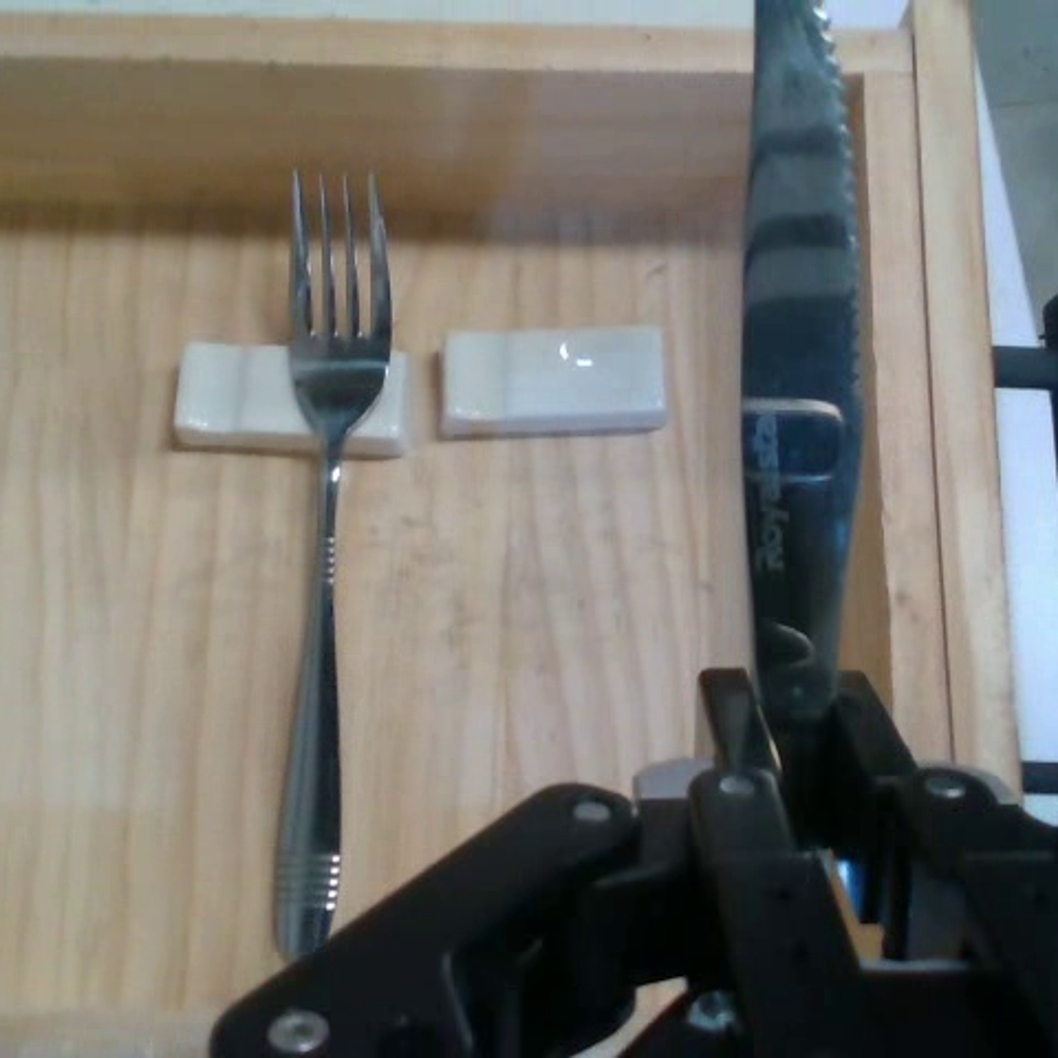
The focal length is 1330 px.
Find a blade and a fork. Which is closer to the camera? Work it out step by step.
Blade: at (803, 254), depth ≈ 16.7 cm
Fork: at (338, 364), depth ≈ 44.2 cm
Compare the depths: 16.7 < 44.2
Closer: blade
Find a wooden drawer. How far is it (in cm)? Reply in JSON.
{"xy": [69, 594], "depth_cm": 44.3}
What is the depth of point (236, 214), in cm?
48.0
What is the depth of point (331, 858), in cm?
41.7
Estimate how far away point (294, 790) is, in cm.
42.3
